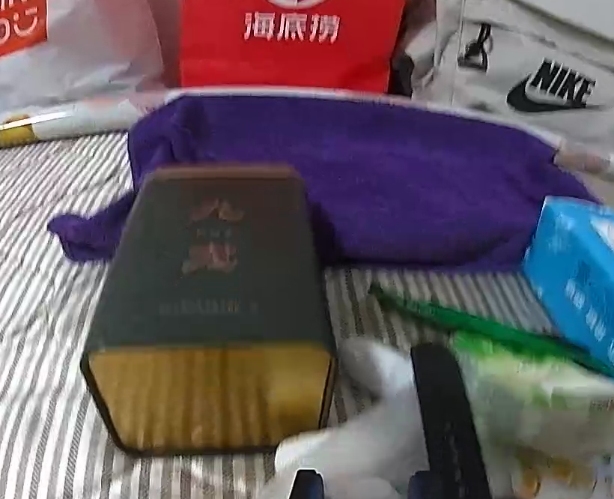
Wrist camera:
Q: How much farther into the scene does the surface at <64, 262> lie than the surface at <565, 416>?
A) 12.7cm
B) 6.3cm
C) 25.5cm
A: A) 12.7cm
Q: Which one is farther, camera-wise: the surface at <104, 124> or the surface at <420, 452>?
A) the surface at <420, 452>
B) the surface at <104, 124>
A: B) the surface at <104, 124>
Q: distance from camera to the surface at <168, 172>?
A) 21.4cm
B) 12.6cm
C) 7.4cm
A: A) 21.4cm
Q: Please tell me whether the surface at <136, 243> or the surface at <340, 20> is farther from the camera.
A) the surface at <136, 243>
B) the surface at <340, 20>
A: B) the surface at <340, 20>
Q: What's the length of the vector from the surface at <168, 172> to the surface at <104, 124>?
A) 53.1cm
B) 24.4cm
A: B) 24.4cm
